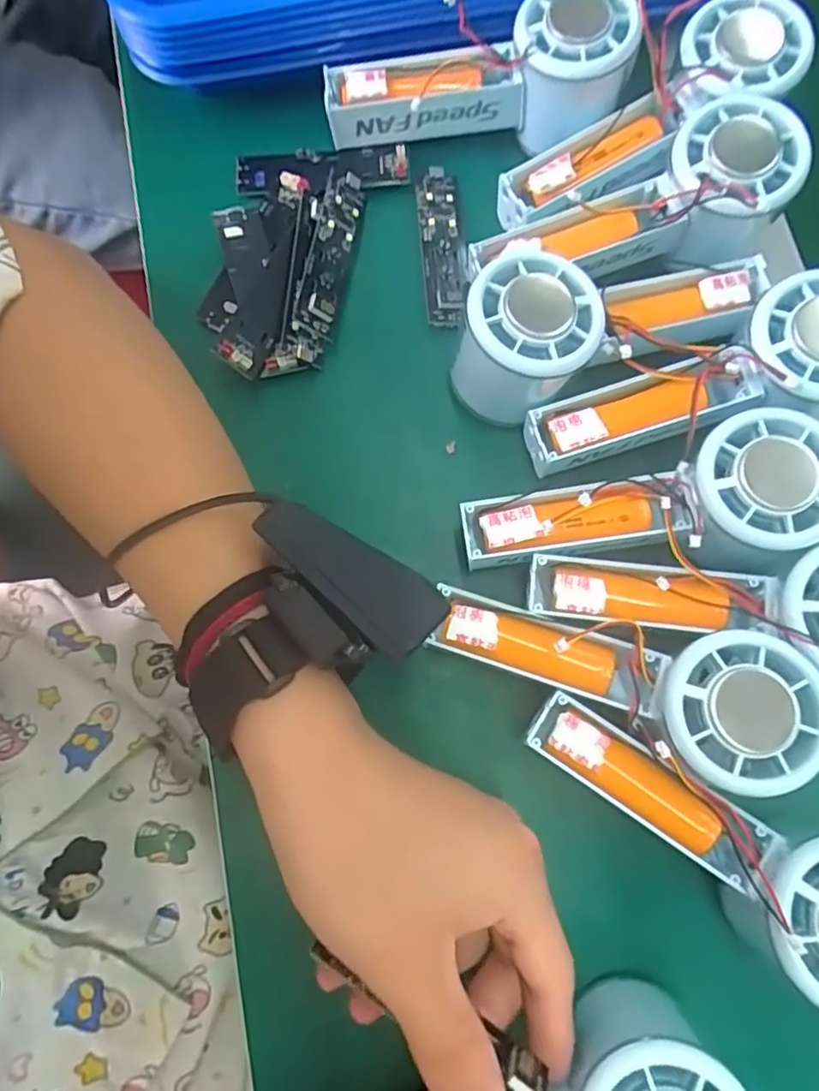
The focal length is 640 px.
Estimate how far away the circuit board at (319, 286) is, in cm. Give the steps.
Opposite edges: (343, 172), (295, 372)
True span ≈ 10.1 cm
Span in the image = √((343 − 295)² + (372 − 172)²) = 206 px
Distance from the camera = focal length × true span ÷ span in the image = 640 × 10.1 ÷ 206 = 31.4 cm
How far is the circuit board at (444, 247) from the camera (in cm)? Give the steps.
Opposite edges: (435, 165), (451, 328)
True span ≈ 8.4 cm
Span in the image = √((451 − 435)² + (328 − 165)²) = 164 px
Distance from the camera = focal length × true span ÷ span in the image = 640 × 8.4 ÷ 164 = 32.8 cm
